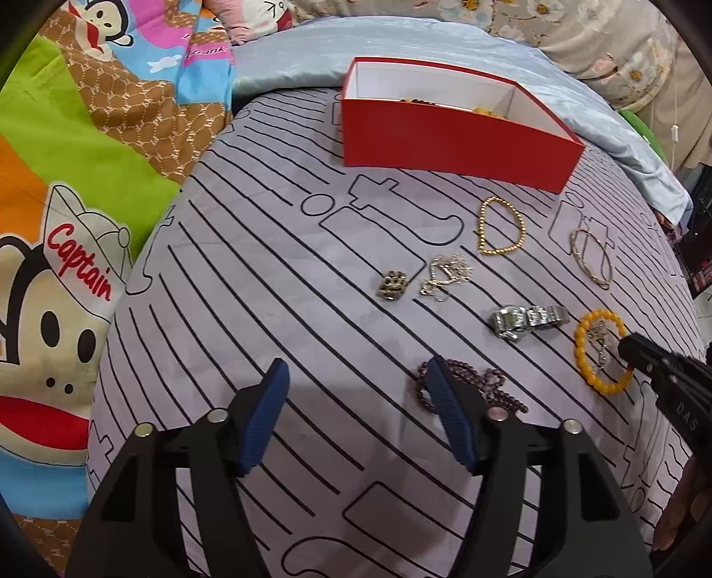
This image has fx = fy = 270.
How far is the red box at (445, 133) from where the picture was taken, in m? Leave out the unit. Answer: 0.184
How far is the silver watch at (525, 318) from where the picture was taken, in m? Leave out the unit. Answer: 0.142
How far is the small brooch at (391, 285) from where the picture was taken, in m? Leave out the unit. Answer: 0.155
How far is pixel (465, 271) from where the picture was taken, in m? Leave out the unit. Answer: 0.171
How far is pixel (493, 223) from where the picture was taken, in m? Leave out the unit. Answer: 0.191
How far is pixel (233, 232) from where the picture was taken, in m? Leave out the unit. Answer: 0.186
